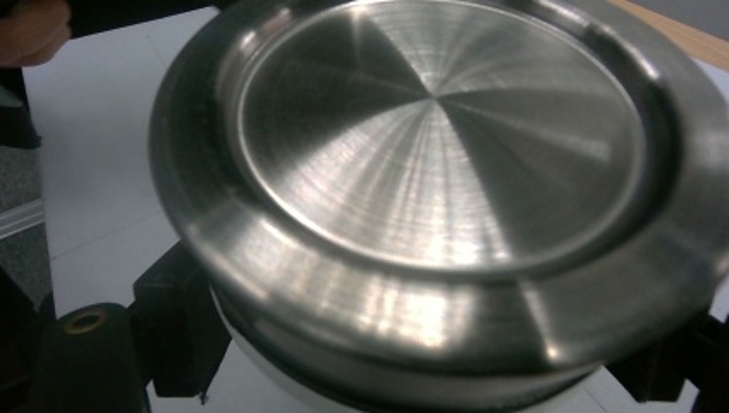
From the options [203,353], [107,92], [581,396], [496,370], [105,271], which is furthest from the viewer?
[107,92]

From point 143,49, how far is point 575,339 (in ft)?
1.348

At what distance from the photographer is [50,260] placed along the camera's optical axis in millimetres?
212

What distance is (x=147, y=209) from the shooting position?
23.5 centimetres

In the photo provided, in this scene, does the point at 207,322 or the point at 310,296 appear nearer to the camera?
the point at 310,296

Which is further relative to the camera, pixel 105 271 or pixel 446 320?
pixel 105 271

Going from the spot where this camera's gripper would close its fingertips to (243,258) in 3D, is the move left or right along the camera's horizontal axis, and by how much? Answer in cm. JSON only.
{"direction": "left", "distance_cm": 2.9}

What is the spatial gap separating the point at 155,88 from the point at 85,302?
18.9 centimetres

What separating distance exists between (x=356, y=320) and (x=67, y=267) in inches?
8.89

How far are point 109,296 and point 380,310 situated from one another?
0.656 ft

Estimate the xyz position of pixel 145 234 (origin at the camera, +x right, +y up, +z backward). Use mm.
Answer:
(-131, -17, -223)

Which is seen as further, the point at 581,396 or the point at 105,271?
the point at 105,271

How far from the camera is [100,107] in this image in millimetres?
296

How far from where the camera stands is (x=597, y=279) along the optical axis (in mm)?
65

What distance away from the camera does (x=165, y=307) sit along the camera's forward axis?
0.073m

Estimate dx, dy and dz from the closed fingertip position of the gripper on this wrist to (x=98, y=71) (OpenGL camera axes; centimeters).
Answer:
(-24.1, 12.5, -21.3)

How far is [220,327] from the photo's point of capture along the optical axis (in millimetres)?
88

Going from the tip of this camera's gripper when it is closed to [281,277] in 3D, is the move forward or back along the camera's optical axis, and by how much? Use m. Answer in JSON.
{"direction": "back", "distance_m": 0.051}

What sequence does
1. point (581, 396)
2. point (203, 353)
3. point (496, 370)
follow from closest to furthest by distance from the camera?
1. point (496, 370)
2. point (203, 353)
3. point (581, 396)

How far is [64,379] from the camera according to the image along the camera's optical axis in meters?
0.056

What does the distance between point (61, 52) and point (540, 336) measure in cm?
44.6

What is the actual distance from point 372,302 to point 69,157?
296mm

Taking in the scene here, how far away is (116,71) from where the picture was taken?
0.326m

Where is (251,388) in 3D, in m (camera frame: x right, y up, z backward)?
(-0.051, -0.084, -0.171)

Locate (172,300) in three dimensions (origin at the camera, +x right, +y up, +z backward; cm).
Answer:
(-3.8, -1.9, -7.3)

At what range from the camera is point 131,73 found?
1.066 feet

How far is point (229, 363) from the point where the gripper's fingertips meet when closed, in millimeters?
119
